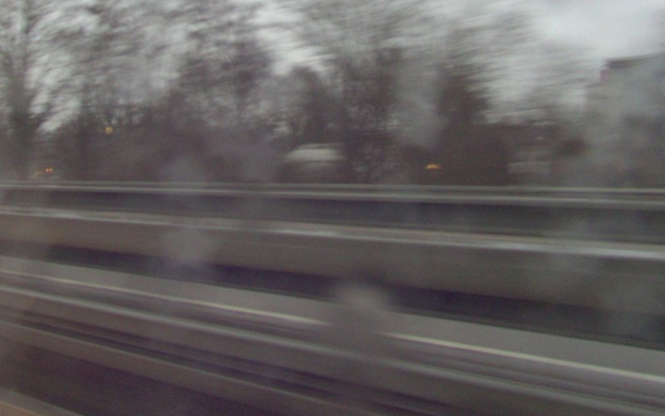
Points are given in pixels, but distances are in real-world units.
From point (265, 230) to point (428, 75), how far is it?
17922mm

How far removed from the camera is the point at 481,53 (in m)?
20.5

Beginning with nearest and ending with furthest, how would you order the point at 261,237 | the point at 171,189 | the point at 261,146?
1. the point at 261,237
2. the point at 171,189
3. the point at 261,146

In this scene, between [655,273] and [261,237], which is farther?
[261,237]

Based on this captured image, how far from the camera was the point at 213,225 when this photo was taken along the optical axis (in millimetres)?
4818

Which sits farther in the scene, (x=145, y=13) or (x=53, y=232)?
(x=145, y=13)

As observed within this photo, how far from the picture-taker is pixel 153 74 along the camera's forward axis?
2930 cm

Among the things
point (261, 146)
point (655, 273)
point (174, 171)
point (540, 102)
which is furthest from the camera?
point (174, 171)

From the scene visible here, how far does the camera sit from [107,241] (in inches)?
495

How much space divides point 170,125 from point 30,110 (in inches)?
349

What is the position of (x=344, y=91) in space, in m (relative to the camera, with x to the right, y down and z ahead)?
(0.37, -3.80, 25.01)

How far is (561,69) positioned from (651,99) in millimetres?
18189

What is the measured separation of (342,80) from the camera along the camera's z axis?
951 inches

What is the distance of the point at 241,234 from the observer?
16.0 feet

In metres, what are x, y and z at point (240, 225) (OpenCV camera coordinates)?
(-0.63, 0.12, 4.98)

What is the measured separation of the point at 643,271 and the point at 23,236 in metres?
13.2

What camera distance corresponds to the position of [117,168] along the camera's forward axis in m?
31.5

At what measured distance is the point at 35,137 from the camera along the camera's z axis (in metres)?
34.3

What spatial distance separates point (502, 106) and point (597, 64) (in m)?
2.81

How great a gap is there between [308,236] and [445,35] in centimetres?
1888

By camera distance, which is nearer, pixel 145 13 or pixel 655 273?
pixel 655 273

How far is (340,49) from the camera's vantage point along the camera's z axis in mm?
23165

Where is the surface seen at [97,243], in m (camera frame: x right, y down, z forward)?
(-4.02, 0.61, 12.26)
